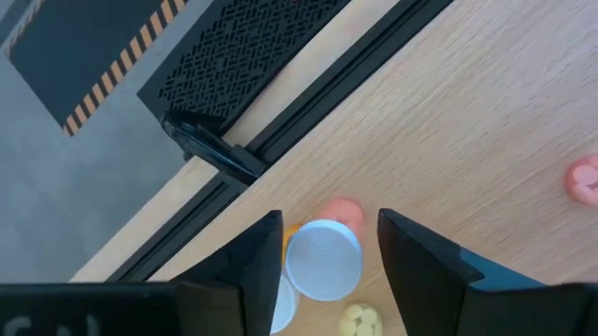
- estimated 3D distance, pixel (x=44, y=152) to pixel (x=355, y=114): 1764 mm
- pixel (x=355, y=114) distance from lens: 154 mm
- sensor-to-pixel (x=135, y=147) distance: 1282 mm
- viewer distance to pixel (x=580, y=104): 130 mm
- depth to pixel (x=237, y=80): 508 mm
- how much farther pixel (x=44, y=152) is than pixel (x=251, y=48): 912 mm
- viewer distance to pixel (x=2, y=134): 1458 mm
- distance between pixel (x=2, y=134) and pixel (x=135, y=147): 770 mm
